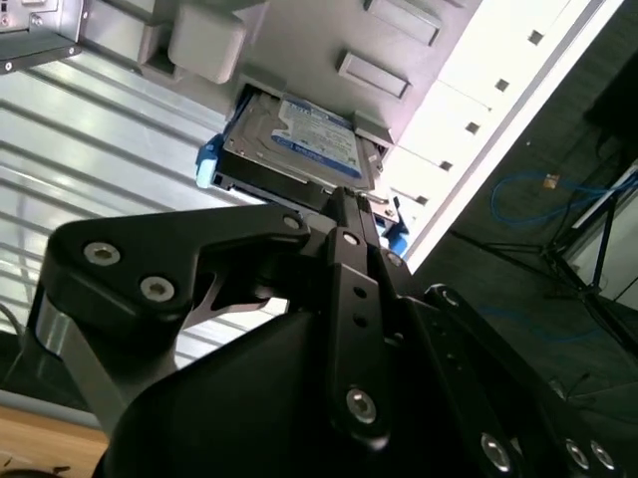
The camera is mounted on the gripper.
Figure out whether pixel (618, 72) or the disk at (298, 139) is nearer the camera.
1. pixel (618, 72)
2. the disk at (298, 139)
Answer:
2.
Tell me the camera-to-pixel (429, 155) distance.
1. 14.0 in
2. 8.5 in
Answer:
1.
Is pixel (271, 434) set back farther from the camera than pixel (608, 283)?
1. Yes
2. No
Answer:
2.
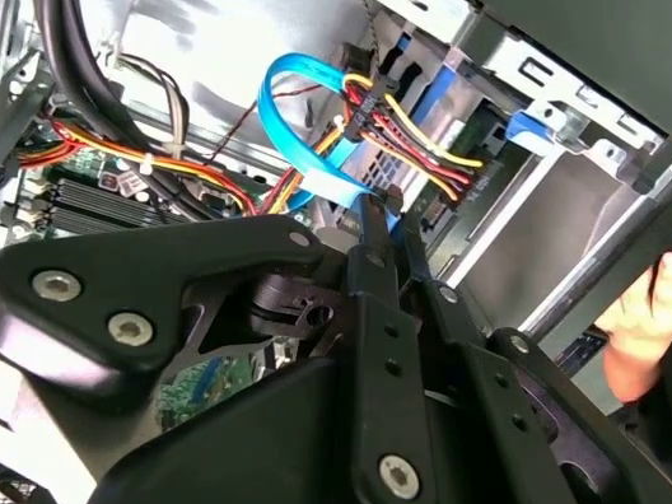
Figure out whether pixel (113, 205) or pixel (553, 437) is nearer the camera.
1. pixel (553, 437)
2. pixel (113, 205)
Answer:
1.
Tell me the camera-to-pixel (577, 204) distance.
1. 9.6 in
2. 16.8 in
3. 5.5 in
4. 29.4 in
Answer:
1.
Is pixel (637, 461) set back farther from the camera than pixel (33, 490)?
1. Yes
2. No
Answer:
2.
